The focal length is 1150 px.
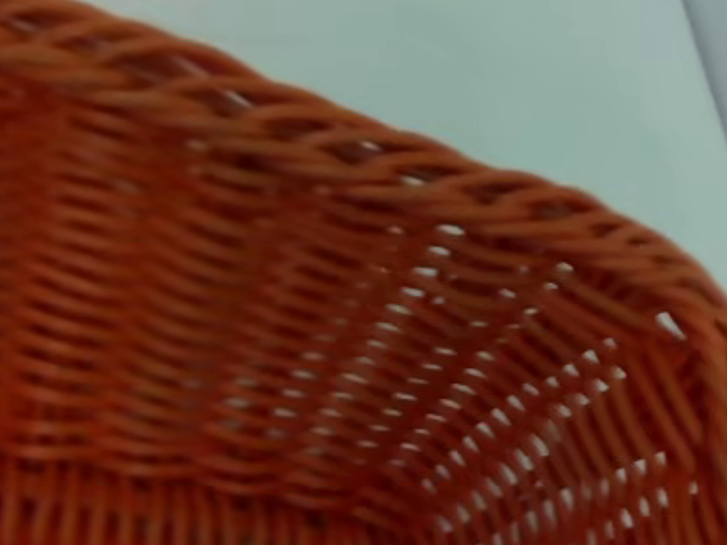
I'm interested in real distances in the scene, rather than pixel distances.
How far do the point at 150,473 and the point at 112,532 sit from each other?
0.01 metres

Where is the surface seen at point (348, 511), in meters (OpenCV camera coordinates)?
(-0.003, 0.052, 0.254)

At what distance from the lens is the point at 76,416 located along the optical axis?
22.9cm

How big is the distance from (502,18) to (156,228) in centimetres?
26.6

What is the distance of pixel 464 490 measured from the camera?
0.783 feet

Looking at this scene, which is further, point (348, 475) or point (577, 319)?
point (348, 475)

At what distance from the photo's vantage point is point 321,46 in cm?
37.3

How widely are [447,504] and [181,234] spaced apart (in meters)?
0.09

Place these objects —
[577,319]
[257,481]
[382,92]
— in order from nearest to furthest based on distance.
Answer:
[577,319] < [257,481] < [382,92]

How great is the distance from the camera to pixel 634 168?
0.41 metres

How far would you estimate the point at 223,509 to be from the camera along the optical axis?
24.3 cm

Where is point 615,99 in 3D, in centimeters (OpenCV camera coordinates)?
(9.6, -6.6, 42.8)

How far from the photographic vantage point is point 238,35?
0.36 metres

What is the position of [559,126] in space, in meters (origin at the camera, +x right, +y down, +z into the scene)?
(0.069, -0.052, 0.402)

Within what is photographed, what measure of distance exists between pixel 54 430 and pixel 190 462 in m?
0.03

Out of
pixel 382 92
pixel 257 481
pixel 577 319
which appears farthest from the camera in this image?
pixel 382 92

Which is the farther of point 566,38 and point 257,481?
point 566,38

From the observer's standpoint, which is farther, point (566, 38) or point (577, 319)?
point (566, 38)

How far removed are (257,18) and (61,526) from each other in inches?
7.50

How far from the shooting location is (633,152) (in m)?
0.41

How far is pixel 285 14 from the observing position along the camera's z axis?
0.37 metres

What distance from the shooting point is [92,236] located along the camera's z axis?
19.5 cm

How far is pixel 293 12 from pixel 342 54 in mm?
21
